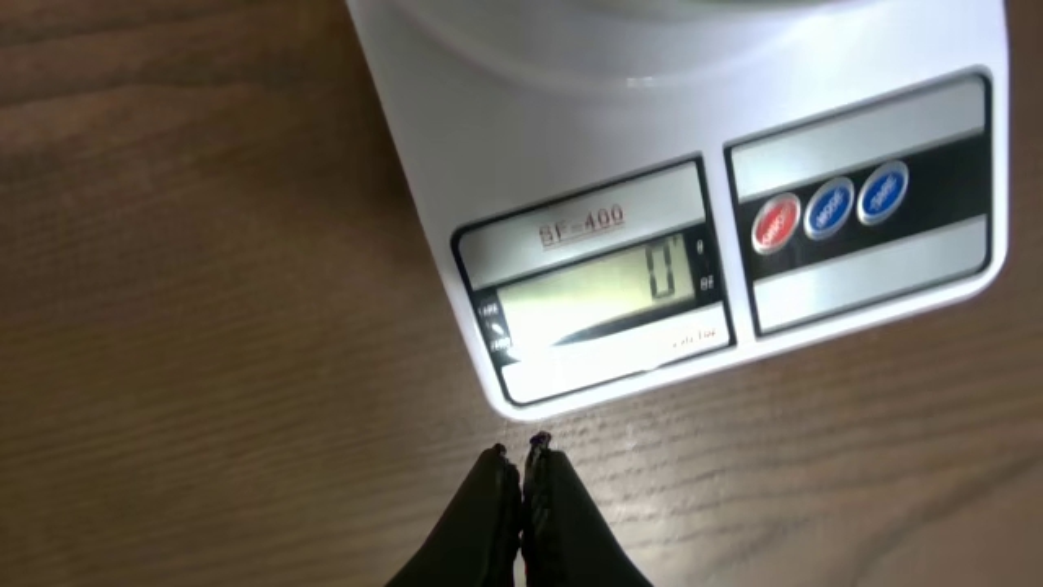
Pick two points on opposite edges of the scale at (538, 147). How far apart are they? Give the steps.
Physical size ≈ 15.8 cm
Edge pixels: (418, 210), (1007, 210)
Apparent size = 1007 - 418 = 589 px
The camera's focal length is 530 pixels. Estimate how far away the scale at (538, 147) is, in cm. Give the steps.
Distance from the camera = focal length · physical size / apparent size = 530 · 15.8 / 589 = 14.2 cm
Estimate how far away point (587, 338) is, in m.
0.15
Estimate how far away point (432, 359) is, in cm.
16.6
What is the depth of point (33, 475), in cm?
17.3
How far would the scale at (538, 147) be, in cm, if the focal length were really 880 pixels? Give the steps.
Distance from the camera = focal length · physical size / apparent size = 880 · 15.8 / 589 = 23.6 cm
